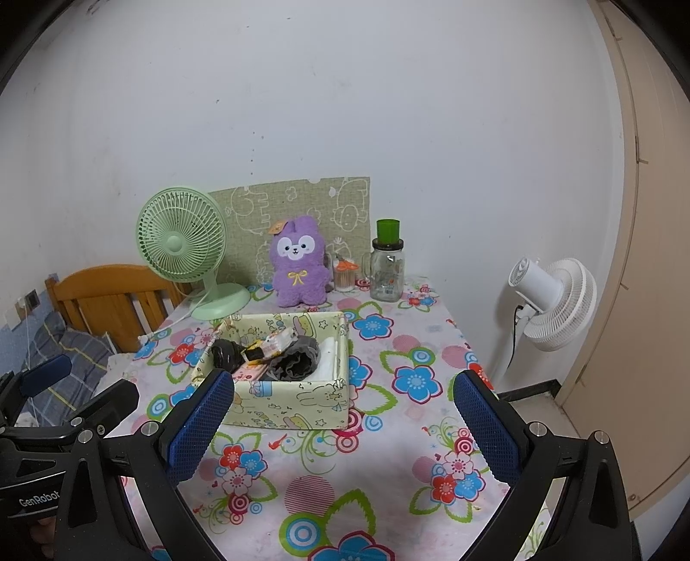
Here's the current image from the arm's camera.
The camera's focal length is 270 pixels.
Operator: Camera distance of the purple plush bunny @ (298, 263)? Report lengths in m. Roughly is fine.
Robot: ~0.60 m
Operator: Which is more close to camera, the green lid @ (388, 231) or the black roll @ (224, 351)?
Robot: the black roll
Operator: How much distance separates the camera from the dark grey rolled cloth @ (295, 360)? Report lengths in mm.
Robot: ~361 mm
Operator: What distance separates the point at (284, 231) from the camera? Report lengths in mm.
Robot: ~633 mm
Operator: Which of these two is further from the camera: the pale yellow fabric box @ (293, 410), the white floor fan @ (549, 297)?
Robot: the white floor fan
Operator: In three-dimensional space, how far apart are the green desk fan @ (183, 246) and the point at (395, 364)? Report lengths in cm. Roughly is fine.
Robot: ~46 cm
